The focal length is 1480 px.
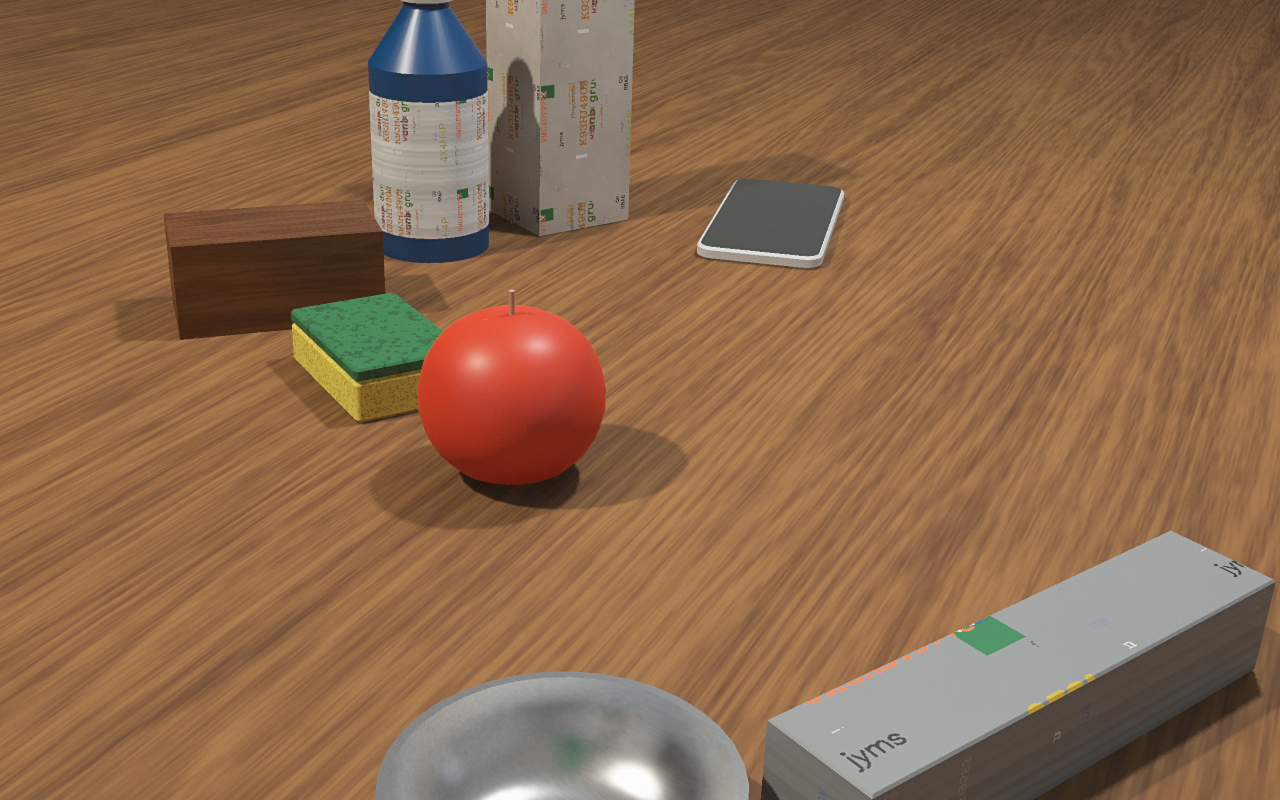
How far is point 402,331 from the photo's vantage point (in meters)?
0.70

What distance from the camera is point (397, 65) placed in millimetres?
827

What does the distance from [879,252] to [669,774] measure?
54.0 centimetres

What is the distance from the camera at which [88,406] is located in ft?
2.22

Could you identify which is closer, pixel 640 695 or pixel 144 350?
pixel 640 695

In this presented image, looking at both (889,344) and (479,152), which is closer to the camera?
(889,344)

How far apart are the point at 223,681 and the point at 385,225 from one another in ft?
1.41

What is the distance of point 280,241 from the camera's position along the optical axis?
2.457ft

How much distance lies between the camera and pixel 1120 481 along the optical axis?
25.27 inches

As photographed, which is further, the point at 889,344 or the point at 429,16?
the point at 429,16

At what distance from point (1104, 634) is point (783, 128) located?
784 mm

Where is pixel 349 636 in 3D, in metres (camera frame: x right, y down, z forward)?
(-0.101, 0.082, 0.515)

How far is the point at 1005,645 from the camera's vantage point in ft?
1.50

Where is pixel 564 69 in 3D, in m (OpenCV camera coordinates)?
(-0.045, -0.198, 0.887)

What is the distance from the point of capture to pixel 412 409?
2.231 ft

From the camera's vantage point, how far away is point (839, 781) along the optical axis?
15.73 inches

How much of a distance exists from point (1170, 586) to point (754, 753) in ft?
0.50

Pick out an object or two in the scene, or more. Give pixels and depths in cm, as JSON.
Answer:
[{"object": "block", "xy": [269, 264], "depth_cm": 75.2}, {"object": "phone", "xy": [773, 224], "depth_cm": 93.2}]
